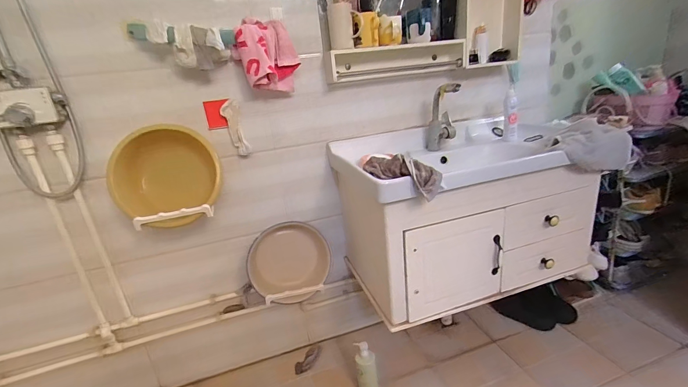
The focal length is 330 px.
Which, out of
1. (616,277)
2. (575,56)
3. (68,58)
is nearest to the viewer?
(68,58)

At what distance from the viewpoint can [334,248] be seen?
134.8cm

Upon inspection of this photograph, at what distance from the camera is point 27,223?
3.636 ft

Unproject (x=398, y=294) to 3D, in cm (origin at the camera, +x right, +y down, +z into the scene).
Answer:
(15.7, 29.3, 94.0)

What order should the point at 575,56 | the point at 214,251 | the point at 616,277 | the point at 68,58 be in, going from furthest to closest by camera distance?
the point at 616,277 > the point at 575,56 > the point at 214,251 > the point at 68,58

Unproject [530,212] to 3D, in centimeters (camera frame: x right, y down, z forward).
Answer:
(59.3, 6.0, 103.6)

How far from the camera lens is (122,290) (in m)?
1.14

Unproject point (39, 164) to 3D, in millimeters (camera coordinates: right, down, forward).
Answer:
(-878, -85, 937)

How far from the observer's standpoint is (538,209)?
103.8 cm

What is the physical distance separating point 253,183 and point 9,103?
0.67 metres

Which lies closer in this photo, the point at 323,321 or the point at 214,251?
the point at 214,251

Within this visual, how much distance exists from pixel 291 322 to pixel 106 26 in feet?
4.17

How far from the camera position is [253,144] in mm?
1146

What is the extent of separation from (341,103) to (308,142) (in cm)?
18.7

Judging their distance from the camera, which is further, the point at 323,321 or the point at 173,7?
the point at 323,321

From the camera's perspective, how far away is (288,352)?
1459 mm

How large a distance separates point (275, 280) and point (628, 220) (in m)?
1.57

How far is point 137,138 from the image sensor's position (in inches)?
37.45

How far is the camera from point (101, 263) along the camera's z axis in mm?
1085

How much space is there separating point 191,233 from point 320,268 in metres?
0.48

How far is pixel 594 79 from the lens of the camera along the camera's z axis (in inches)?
54.89

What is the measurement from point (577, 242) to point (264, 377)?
1289 millimetres

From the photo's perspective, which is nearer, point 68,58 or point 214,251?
point 68,58
